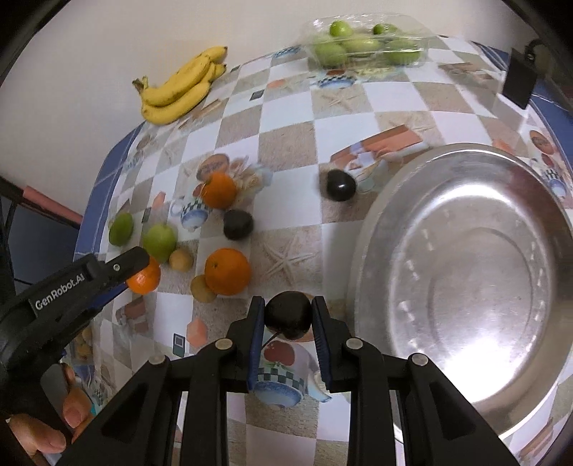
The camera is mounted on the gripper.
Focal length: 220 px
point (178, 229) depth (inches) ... 9.7
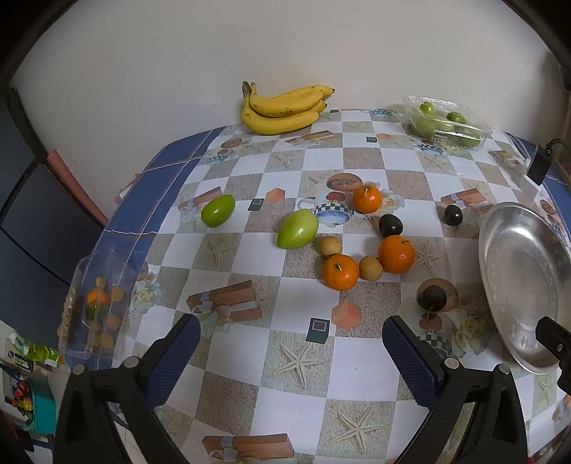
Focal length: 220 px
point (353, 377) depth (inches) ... 6.9
